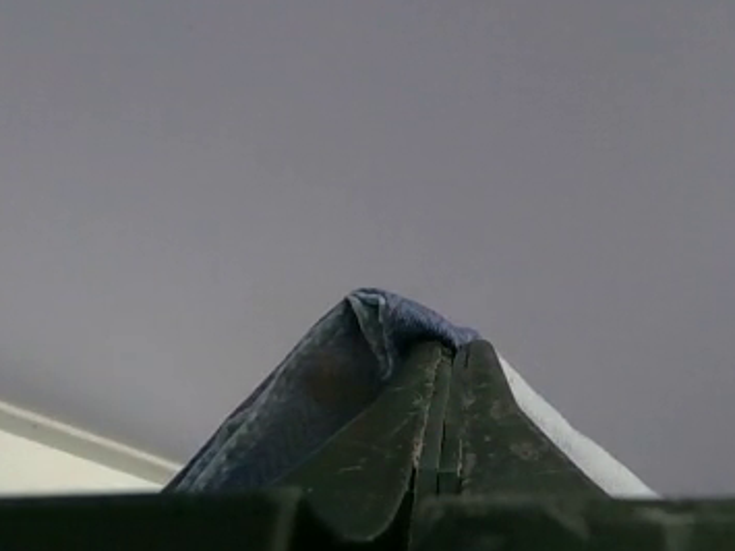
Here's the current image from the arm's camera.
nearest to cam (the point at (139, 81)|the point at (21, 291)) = point at (139, 81)
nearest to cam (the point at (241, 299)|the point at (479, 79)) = point at (479, 79)
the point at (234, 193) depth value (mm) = 628
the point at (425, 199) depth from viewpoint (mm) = 648
